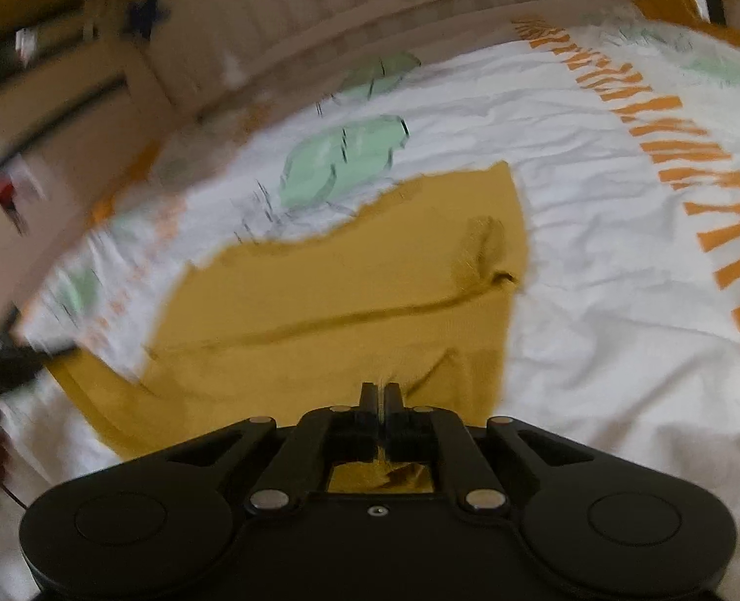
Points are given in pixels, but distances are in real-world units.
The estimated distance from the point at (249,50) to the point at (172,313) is 1152 mm.
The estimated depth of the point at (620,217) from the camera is 211 mm.
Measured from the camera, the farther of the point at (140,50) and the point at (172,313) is the point at (140,50).
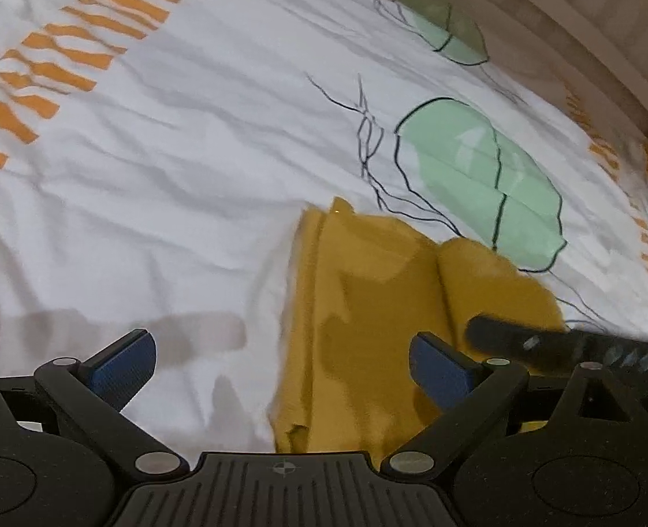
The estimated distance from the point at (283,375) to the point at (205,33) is 339 mm.
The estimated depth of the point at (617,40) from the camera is 916 mm.
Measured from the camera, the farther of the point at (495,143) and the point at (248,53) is the point at (495,143).
